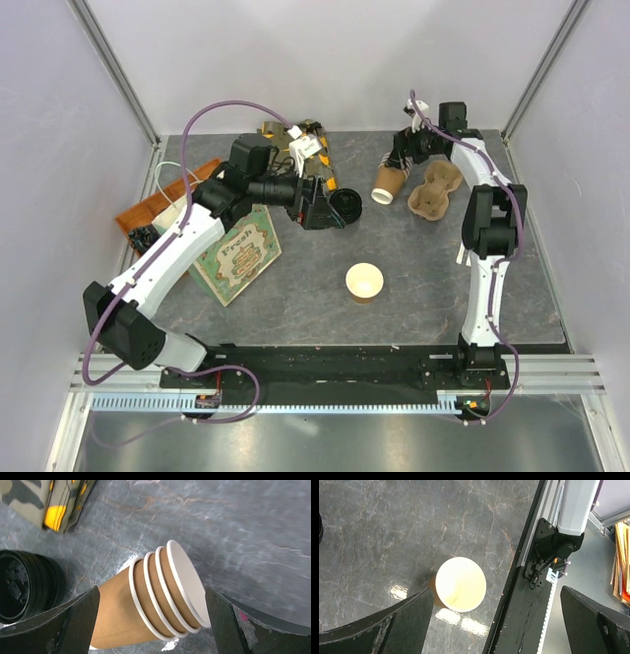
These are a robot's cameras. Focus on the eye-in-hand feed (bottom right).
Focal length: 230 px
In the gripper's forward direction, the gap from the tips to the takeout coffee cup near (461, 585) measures 6.5 in.
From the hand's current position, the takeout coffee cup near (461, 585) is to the left.
